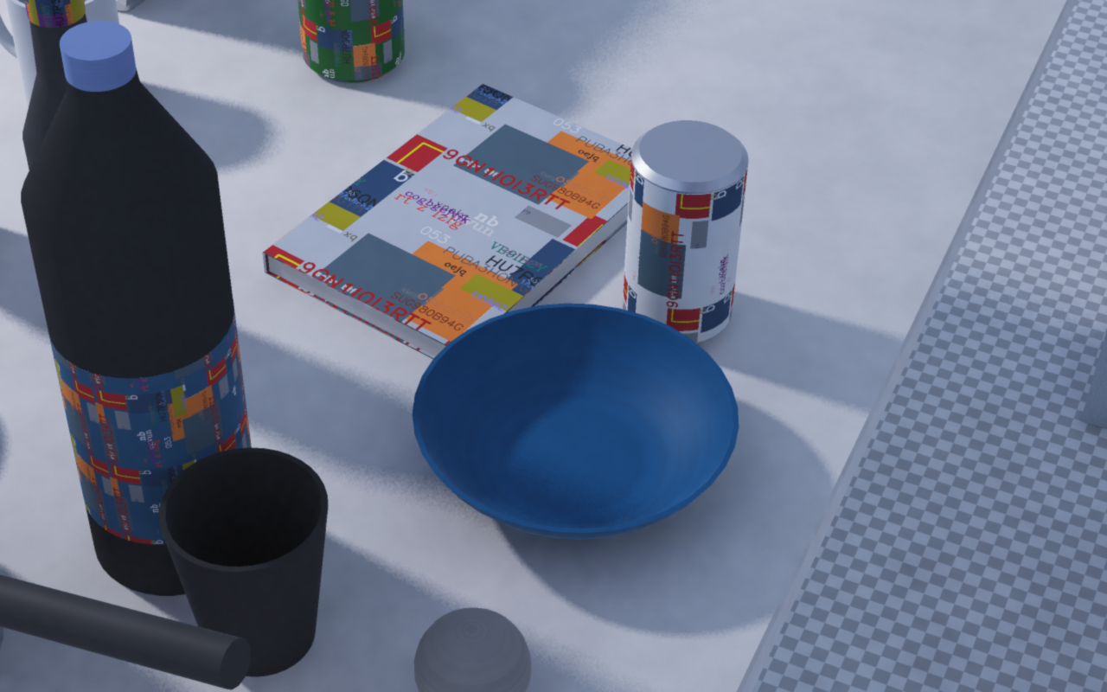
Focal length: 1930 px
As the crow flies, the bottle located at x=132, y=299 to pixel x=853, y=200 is 22 inches.
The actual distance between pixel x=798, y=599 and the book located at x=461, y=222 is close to 33 inches.
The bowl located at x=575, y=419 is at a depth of 43 inches.
